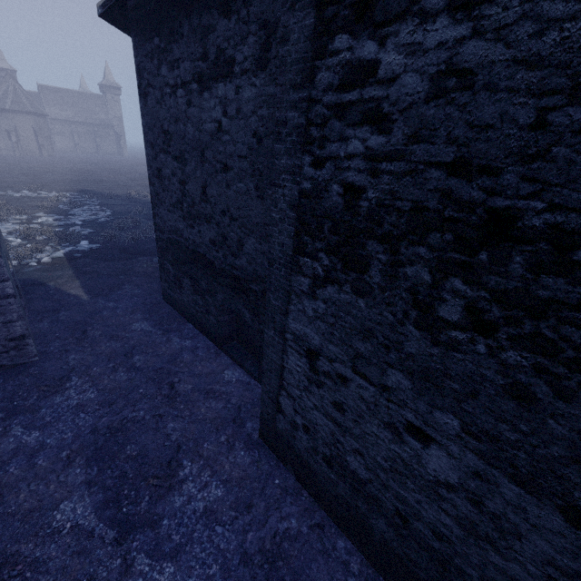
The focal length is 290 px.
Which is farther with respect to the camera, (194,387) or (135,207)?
(135,207)

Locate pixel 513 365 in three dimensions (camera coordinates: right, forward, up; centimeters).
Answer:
(155, 202, -52)

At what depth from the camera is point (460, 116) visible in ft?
6.26

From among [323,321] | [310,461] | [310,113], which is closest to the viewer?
[310,113]

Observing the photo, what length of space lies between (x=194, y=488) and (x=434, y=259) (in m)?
4.64

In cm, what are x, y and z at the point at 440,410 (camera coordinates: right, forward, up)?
(130, 251, -104)

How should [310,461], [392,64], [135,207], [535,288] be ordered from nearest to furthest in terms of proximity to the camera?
[535,288], [392,64], [310,461], [135,207]

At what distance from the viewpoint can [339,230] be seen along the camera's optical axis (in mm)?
2850

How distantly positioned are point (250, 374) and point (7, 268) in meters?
5.49

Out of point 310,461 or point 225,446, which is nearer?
point 310,461

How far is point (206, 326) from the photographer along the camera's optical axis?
7.61 m

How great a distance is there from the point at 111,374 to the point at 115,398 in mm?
797

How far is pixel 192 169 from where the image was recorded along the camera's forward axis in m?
6.02

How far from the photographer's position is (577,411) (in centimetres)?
182

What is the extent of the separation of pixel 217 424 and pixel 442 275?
191 inches

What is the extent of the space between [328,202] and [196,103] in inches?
162

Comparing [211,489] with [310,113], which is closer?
[310,113]

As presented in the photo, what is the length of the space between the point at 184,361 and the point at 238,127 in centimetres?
513

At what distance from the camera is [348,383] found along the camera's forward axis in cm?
326

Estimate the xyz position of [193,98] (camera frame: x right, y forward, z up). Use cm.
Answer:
(-178, 534, 353)

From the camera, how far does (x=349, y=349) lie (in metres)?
3.12

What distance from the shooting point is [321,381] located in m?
3.59

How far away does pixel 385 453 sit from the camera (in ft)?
10.2
